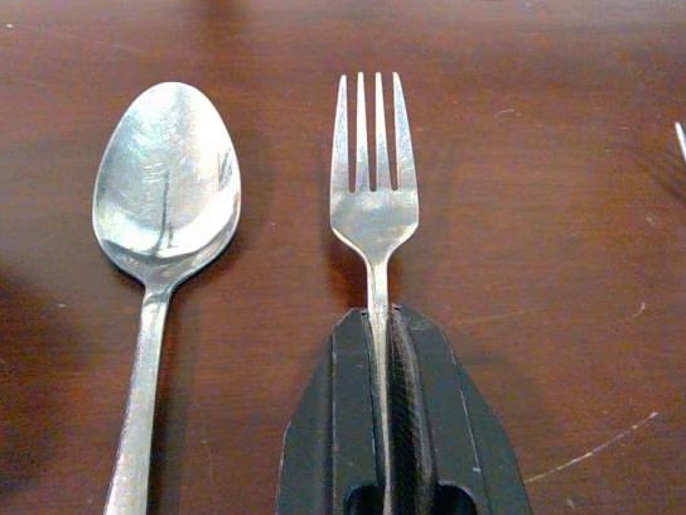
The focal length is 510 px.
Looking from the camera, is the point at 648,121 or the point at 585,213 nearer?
the point at 585,213

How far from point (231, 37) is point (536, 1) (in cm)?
15.8

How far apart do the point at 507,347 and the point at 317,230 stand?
5.6 cm

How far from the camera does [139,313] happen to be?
4.65 inches

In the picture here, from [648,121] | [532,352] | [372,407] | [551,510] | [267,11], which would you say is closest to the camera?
[372,407]

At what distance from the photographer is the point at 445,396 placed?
7.7cm

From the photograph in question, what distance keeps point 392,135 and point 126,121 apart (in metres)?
0.075

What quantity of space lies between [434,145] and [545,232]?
0.148ft

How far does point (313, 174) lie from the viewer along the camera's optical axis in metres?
0.151

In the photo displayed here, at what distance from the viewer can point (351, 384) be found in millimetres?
80

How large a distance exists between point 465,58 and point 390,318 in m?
0.158

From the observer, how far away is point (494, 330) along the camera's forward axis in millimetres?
125

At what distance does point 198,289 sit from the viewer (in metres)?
0.124

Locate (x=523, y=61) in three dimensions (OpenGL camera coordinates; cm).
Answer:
(7.7, 8.3, -22.0)

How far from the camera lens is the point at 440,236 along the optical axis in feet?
0.469

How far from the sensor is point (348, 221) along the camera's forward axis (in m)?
0.123

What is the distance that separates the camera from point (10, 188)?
14.5cm

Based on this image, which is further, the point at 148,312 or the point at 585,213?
the point at 585,213

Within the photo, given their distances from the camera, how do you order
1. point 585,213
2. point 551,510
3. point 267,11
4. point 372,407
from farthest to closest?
point 267,11, point 585,213, point 551,510, point 372,407

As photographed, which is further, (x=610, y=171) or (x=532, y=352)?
(x=610, y=171)

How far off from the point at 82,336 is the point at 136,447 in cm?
3.7

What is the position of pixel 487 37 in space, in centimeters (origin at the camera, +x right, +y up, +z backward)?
(6.5, 10.0, -23.4)

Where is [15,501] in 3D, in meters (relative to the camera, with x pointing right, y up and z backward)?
(-0.061, -0.045, -0.092)
